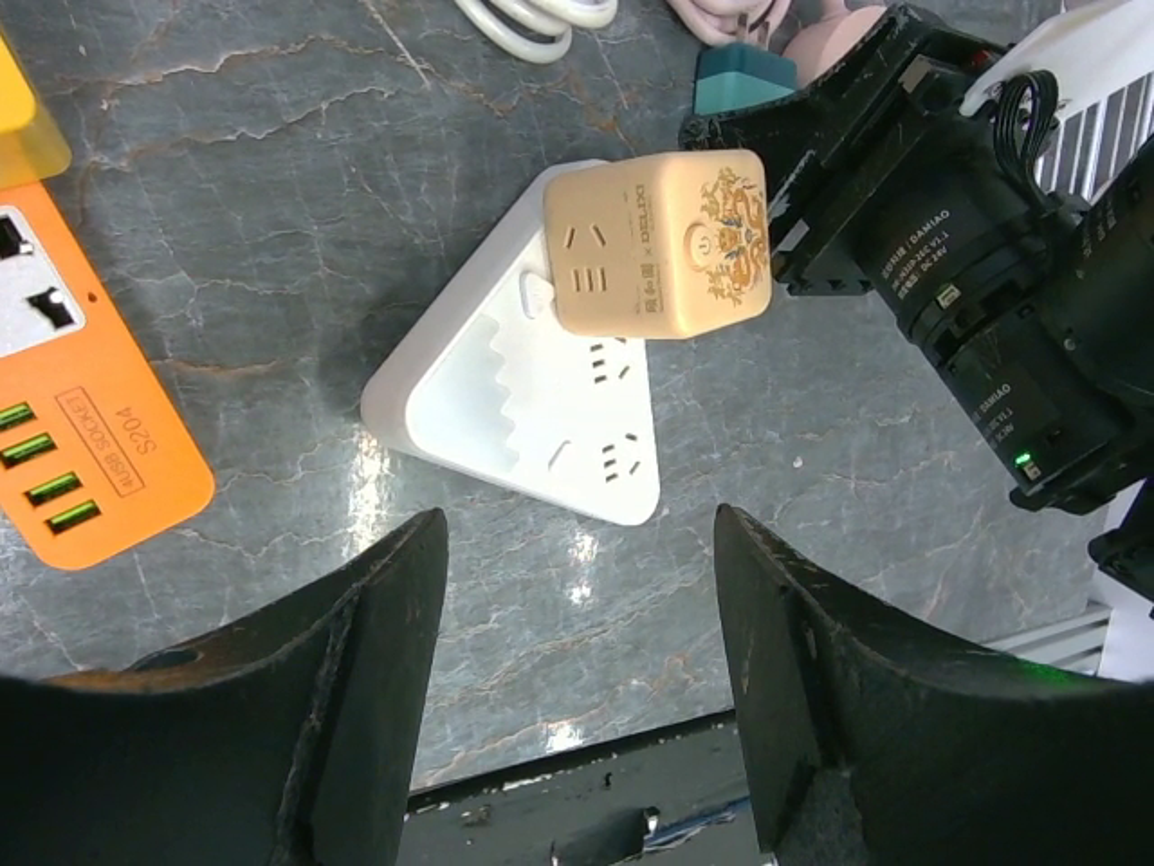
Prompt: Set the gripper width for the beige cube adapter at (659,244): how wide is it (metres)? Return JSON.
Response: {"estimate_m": 0.076}

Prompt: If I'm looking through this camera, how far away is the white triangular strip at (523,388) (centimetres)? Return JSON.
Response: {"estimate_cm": 25.4}

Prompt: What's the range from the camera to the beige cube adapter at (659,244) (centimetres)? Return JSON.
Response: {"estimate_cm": 21.5}

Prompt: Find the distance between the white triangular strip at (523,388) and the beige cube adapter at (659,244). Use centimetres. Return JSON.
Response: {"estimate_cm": 7.2}

